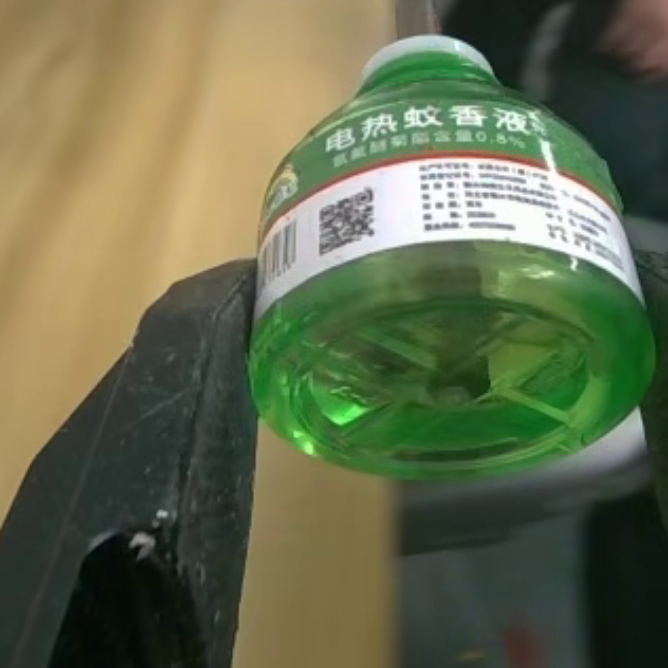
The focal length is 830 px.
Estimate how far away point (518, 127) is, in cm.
8.9
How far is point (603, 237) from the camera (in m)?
0.083
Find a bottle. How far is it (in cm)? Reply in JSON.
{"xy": [447, 280], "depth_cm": 7.6}
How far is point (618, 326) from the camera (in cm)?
8.1
